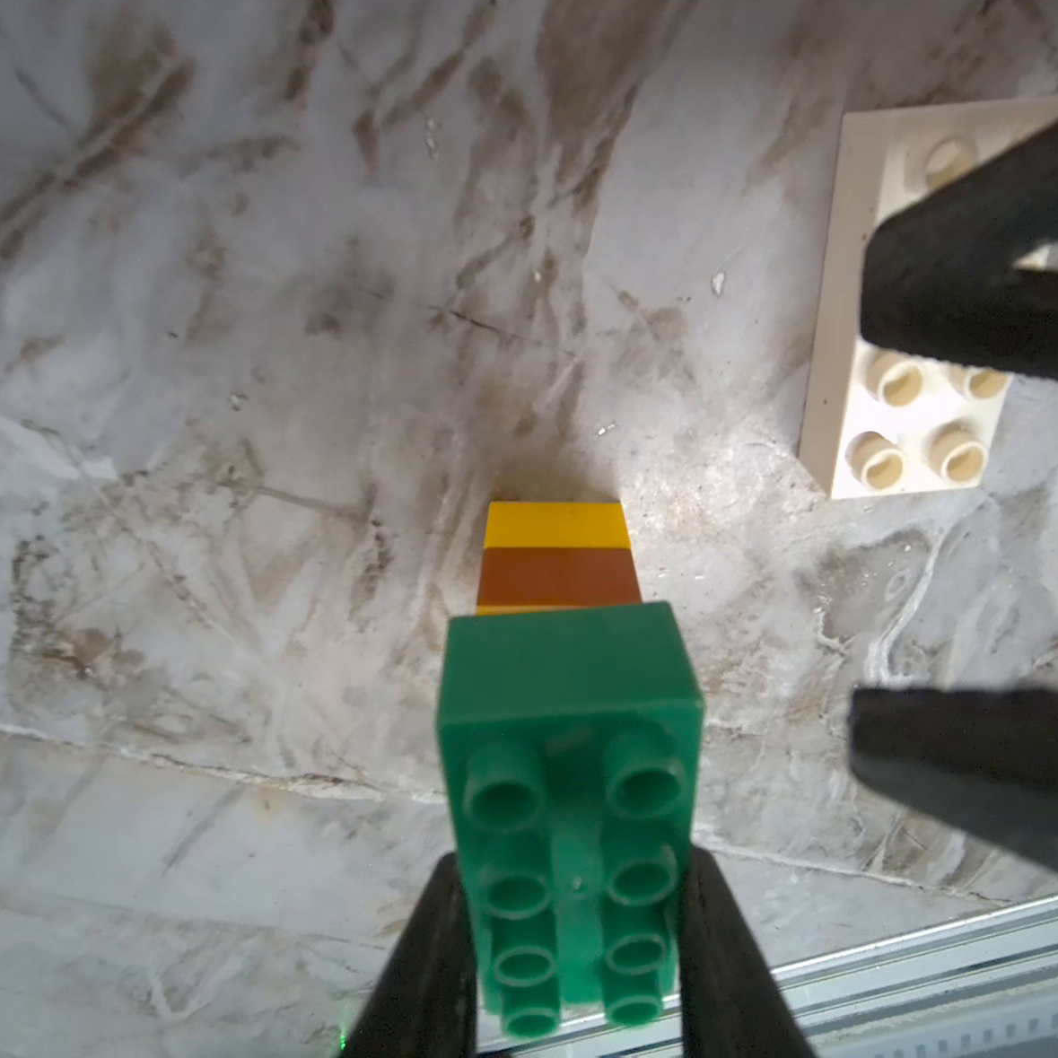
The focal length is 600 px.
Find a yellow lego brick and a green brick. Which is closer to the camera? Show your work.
Yellow lego brick: at (525, 525), depth ≈ 13.5 cm
Green brick: at (566, 693), depth ≈ 7.1 cm
Compare the depths: 7.1 < 13.5
Closer to the camera: green brick
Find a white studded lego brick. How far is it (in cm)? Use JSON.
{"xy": [907, 151], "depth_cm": 9.6}
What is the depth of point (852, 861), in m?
0.227
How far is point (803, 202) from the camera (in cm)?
11.6
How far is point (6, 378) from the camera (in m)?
0.125
